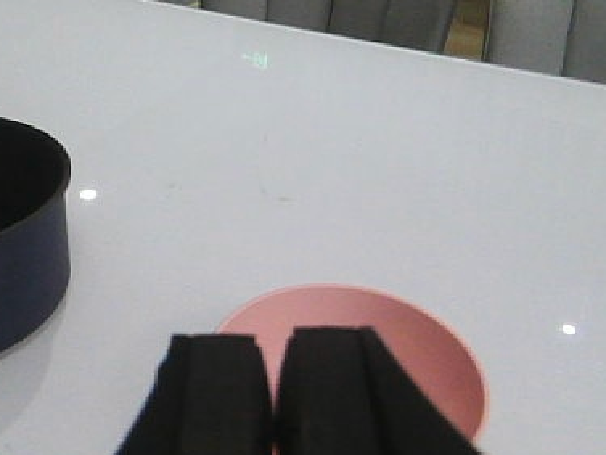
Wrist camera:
Q: Work out how far point (293, 436) is from point (499, 47). I need it in millimeters.
A: 1181 mm
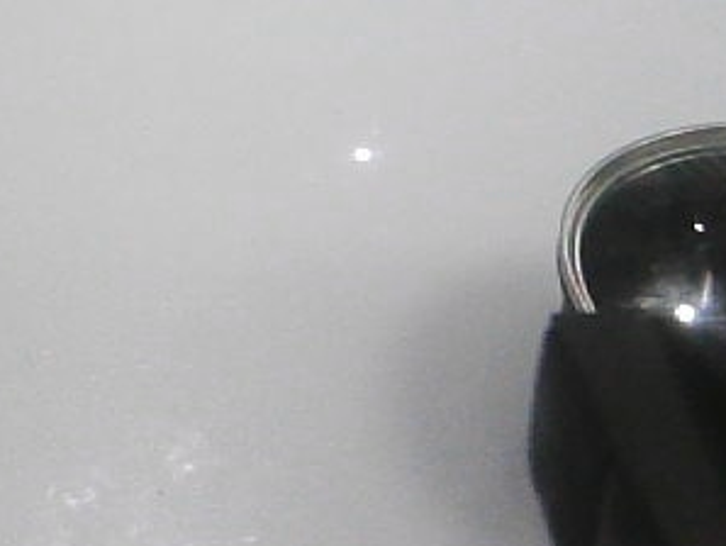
Q: Work out how far point (261, 515) is from point (8, 208). I need it in millimeters.
A: 197 mm
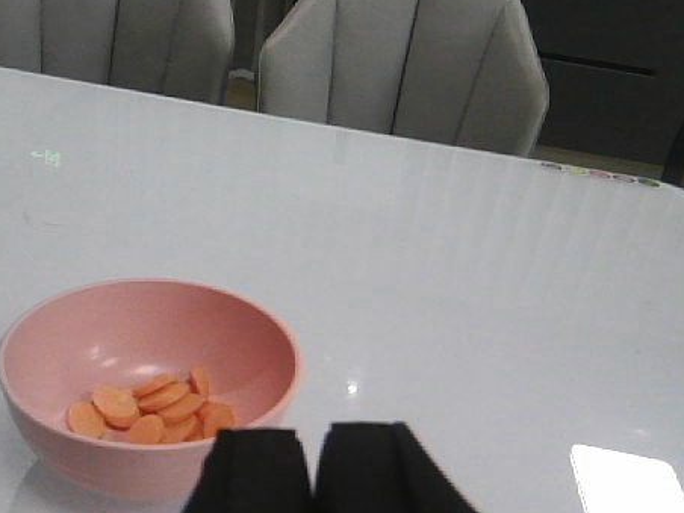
Q: Work out how far point (21, 497) is from point (345, 147). I need it in millimeters.
A: 583 mm
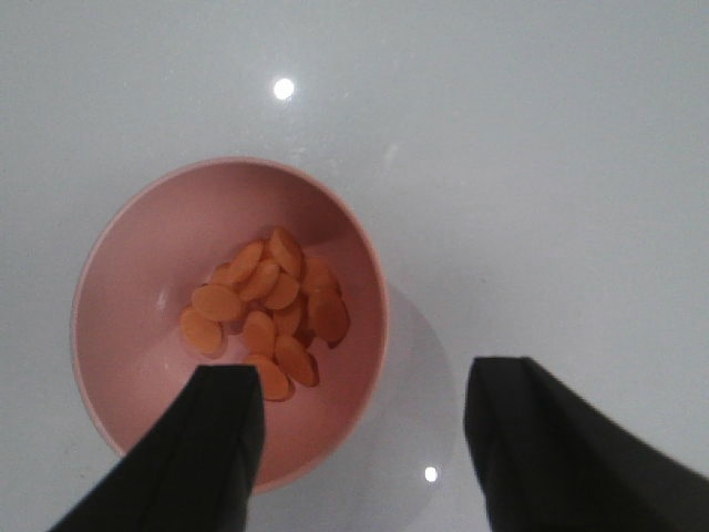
Q: Work out how far point (431, 193) is from point (660, 61). I need it in millimeters.
A: 127 mm
